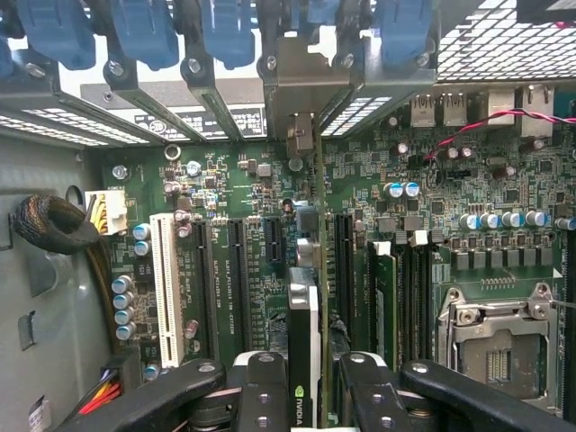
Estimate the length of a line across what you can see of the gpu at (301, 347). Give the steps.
Real span: about 1.3 cm
Edge pixels: (288, 347), (320, 347)
Span in pixels = 320 - 288 = 32 px
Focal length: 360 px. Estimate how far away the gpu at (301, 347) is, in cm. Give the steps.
Distance = focal length * real span / span in pixels = 360 * 1.3 / 32 = 14.6 cm
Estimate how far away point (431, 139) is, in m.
0.20
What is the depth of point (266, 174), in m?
0.20
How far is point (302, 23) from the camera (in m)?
0.09
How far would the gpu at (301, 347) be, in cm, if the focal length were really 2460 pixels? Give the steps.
Distance = focal length * real span / span in pixels = 2460 * 1.3 / 32 = 99.9 cm
